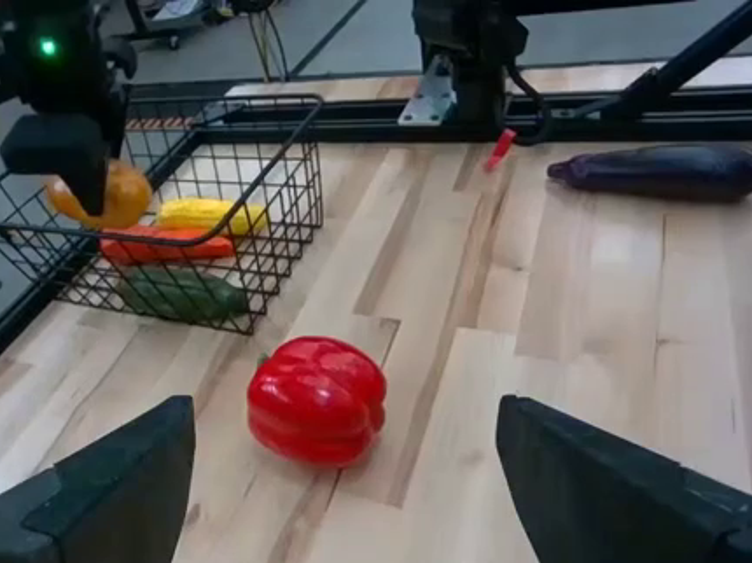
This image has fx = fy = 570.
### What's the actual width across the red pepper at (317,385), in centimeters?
approximately 8.3 cm

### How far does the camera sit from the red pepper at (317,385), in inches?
approximately 13.3 in

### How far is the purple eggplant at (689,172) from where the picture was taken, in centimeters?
approximately 46.3 cm

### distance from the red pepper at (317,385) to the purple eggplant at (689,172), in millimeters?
approximately 373 mm

